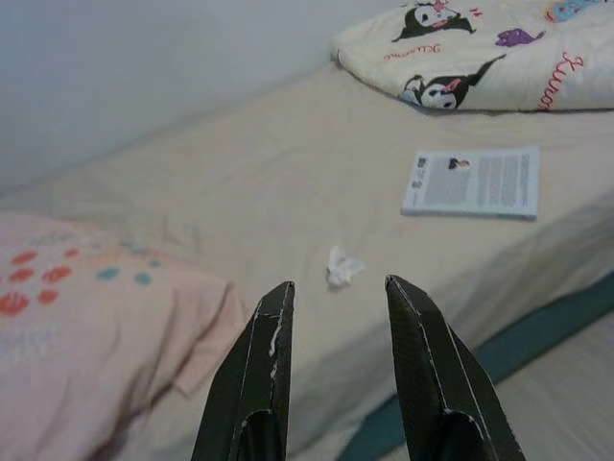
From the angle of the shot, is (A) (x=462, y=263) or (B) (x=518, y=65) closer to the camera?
(A) (x=462, y=263)

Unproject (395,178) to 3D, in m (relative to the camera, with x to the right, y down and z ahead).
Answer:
(0.156, -0.094, 0.718)

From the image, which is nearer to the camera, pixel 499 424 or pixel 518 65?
pixel 499 424

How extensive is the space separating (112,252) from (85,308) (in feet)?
0.369

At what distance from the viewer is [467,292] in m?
0.534

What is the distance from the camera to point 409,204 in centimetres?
64.7

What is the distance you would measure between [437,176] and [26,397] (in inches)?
24.98

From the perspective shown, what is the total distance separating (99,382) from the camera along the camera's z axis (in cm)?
42.9

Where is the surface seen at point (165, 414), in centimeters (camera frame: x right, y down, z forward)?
(-17.7, 22.6, 47.8)

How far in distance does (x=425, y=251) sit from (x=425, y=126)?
359 mm

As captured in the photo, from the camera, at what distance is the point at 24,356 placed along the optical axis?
1.436ft

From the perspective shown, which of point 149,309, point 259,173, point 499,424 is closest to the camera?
point 499,424

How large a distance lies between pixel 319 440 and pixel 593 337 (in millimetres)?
684

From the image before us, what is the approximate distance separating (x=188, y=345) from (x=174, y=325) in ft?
0.110

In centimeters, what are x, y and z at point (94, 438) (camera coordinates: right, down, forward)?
(-22.6, 21.9, 40.9)

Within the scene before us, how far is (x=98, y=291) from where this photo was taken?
501 millimetres

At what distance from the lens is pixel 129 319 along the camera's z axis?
1.574 ft

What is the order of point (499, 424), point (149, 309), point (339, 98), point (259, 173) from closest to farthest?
point (499, 424), point (149, 309), point (259, 173), point (339, 98)

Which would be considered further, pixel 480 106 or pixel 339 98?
pixel 339 98

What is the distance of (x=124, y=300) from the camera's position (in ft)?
1.623

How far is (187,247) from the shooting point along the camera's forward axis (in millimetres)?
716

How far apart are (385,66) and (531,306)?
0.661 m

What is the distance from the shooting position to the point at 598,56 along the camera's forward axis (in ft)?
2.277
